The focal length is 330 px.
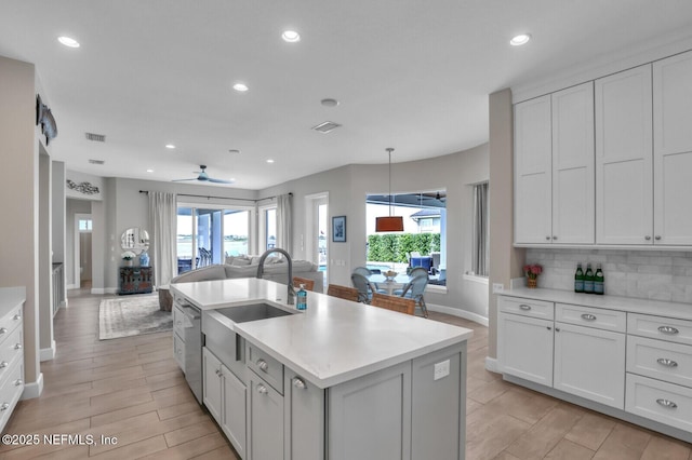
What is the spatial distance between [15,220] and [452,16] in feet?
12.3

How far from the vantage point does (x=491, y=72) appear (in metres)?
2.96

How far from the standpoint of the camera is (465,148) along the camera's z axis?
18.1ft

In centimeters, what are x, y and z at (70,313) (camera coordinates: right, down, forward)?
(-494, 151, 600)

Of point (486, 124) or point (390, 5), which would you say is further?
point (486, 124)

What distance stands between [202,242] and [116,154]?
4.24m

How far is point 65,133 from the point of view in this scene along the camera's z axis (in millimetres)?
4703

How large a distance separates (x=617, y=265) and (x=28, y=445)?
15.6 feet

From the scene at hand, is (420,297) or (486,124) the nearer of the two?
(486,124)

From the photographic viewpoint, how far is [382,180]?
6.70 metres

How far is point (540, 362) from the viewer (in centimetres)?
293

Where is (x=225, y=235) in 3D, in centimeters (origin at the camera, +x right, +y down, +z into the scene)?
(-365, 18, 1011)

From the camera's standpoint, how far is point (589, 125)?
2.84 m

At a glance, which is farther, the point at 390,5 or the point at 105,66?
the point at 105,66

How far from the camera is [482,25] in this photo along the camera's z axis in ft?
7.47

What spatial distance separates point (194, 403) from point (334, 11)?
126 inches

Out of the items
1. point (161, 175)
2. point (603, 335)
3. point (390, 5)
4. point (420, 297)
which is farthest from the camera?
point (161, 175)

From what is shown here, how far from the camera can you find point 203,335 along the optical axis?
2.52 meters

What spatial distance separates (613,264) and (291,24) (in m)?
3.32

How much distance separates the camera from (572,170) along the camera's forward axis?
116 inches

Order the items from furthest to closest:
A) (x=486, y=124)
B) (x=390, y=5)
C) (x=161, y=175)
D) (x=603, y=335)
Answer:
(x=161, y=175) > (x=486, y=124) > (x=603, y=335) > (x=390, y=5)

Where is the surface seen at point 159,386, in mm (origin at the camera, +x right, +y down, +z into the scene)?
(-1762, 1476, 3156)

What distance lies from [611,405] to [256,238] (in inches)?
362
